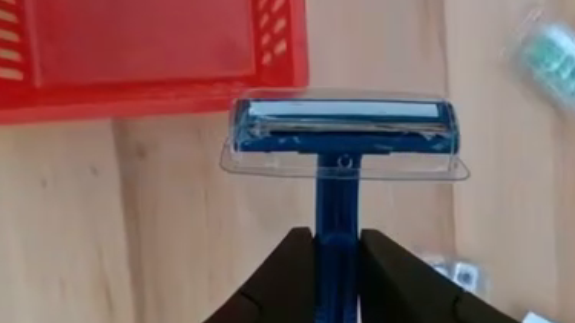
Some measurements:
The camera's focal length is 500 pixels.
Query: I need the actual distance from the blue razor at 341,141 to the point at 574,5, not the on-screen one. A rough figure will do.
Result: Around 179 millimetres.
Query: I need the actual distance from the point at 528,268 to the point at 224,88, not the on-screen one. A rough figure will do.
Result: Around 152 millimetres.
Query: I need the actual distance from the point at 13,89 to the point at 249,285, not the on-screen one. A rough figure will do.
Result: Around 142 millimetres.
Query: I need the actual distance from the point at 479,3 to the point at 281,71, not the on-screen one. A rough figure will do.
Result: Around 102 millimetres.
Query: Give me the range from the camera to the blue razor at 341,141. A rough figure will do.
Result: Around 86 millimetres.
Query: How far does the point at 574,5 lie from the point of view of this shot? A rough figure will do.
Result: Around 210 millimetres.
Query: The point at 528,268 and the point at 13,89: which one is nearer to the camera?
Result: The point at 13,89.
